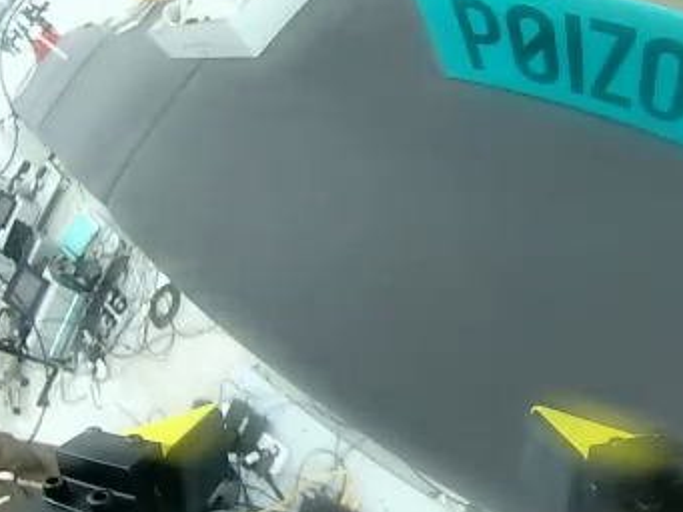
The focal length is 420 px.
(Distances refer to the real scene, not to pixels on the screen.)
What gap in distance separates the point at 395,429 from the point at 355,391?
54 millimetres

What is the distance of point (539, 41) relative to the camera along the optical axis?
336 mm

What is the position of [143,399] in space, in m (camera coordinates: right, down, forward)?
(-0.854, 0.599, 1.590)

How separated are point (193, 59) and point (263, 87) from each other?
1.112 feet

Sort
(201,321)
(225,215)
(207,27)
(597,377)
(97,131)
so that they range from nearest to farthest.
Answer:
(597,377), (225,215), (207,27), (97,131), (201,321)

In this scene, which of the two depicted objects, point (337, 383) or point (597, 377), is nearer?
point (597, 377)

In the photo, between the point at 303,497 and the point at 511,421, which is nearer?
the point at 511,421

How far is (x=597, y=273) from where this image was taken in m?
0.319

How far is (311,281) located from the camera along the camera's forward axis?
1.491ft

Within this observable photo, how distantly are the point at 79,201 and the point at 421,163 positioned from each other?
9.723ft

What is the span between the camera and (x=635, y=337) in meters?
0.283

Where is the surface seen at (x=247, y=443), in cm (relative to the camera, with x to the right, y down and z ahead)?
(-28.1, 53.7, 112.0)

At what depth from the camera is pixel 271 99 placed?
627mm

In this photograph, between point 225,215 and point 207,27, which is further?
point 207,27

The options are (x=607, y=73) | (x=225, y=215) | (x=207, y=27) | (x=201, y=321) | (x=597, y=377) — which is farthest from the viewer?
(x=201, y=321)

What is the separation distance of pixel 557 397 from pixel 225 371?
1.316m

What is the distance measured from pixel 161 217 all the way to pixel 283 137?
0.799ft

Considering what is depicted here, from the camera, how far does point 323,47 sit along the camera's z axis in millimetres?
628

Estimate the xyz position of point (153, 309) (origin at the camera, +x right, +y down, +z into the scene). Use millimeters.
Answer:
(-846, 233, 1756)

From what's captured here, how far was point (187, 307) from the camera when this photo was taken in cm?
165.2

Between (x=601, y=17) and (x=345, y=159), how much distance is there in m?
0.329

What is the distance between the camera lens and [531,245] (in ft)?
1.177

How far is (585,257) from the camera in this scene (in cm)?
33.0
